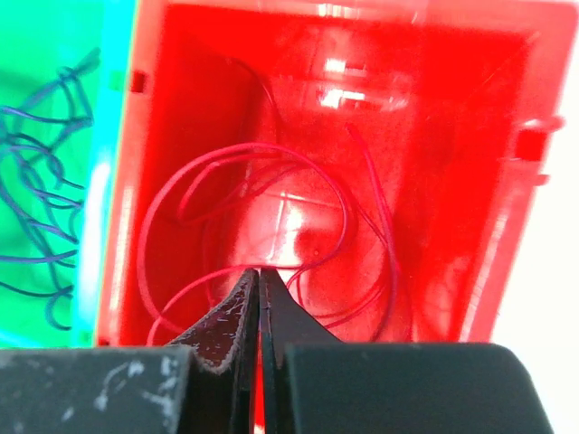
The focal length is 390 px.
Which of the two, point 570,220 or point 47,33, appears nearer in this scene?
point 570,220

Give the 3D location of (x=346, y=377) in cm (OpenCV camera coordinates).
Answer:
(0.5, 1.3, 3.2)

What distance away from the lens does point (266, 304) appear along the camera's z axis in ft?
0.34

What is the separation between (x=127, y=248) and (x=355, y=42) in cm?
9.9

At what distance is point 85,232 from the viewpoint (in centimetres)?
12.9

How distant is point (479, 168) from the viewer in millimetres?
121

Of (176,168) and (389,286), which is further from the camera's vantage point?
(389,286)

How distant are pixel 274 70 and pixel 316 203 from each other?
0.209 ft

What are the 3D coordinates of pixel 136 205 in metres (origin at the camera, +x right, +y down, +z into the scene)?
(-0.050, -0.004, 0.125)

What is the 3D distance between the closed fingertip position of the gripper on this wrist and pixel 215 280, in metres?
0.06

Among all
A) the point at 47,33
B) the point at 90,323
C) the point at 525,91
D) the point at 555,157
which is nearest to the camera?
the point at 525,91

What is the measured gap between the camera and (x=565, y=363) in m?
0.17

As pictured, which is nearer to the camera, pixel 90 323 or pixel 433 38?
pixel 433 38

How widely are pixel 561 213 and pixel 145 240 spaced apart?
0.549ft

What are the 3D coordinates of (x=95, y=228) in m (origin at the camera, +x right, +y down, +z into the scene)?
(-0.065, 0.004, 0.128)

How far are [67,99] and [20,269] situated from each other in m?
0.10

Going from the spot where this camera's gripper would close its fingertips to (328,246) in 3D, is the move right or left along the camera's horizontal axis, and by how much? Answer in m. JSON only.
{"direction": "right", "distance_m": 0.029}

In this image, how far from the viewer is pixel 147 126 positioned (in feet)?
0.40

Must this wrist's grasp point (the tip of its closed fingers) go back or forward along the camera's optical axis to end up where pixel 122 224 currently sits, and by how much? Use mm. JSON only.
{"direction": "back", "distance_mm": 23}

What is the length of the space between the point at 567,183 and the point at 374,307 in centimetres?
9.7

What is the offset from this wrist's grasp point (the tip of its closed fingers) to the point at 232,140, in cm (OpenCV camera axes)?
(-1.6, -5.7, 3.1)

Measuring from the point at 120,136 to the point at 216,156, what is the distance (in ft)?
0.16

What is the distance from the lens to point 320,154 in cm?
18.6

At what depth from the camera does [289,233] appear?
193 millimetres

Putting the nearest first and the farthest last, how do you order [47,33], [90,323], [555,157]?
[90,323], [555,157], [47,33]

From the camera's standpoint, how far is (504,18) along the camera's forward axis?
0.10m

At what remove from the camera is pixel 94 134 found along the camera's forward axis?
126 mm
